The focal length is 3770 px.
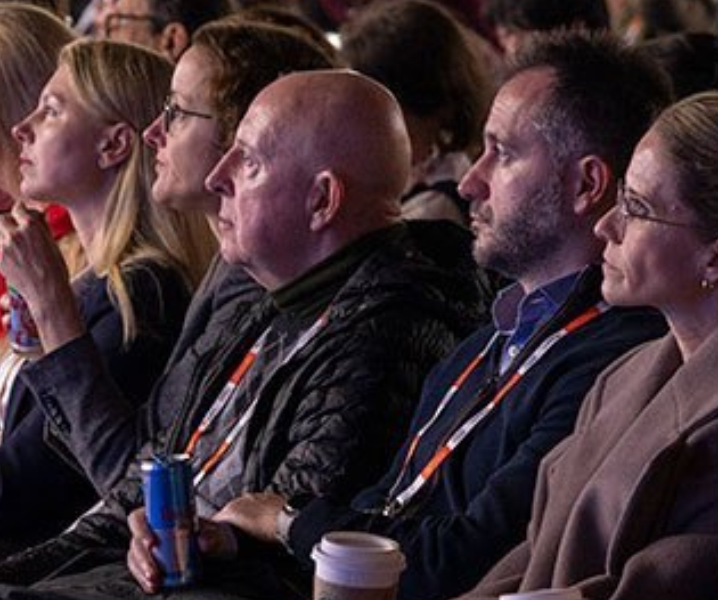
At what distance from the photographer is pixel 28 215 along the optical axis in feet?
17.5

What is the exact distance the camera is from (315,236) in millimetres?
4951

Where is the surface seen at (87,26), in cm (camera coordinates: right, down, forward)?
(-76, -77, 1062)

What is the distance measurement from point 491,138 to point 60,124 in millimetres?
1002

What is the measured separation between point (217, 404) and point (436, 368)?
0.35m

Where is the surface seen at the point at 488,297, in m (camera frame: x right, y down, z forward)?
(0.18, 0.00, 5.14)

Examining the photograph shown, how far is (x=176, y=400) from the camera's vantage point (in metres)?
5.20

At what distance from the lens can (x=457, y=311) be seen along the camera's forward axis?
496 centimetres

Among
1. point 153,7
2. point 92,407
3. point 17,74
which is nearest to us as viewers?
point 92,407

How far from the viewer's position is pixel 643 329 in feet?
15.3

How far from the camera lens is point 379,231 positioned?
4.96 m

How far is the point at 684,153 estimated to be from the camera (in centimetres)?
433

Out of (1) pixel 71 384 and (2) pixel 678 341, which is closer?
(2) pixel 678 341

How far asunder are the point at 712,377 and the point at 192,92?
1.37 metres

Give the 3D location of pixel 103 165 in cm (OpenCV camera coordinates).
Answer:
(-38, -20, 561)

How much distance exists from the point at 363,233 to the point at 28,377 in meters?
0.55

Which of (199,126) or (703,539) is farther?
(199,126)

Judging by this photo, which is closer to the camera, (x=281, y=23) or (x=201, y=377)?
(x=201, y=377)

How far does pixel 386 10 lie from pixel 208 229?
3.47 feet

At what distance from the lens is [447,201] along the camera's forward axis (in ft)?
20.0

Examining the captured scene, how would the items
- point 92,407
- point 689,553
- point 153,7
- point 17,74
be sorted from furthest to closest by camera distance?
point 153,7 > point 17,74 > point 92,407 > point 689,553

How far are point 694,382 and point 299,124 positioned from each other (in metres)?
0.94

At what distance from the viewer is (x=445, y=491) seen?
4625 mm
